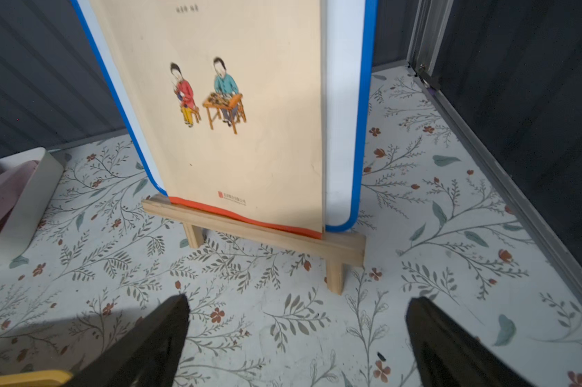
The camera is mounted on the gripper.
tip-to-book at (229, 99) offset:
left by 49 mm, then up by 61 mm, then forward by 99 mm
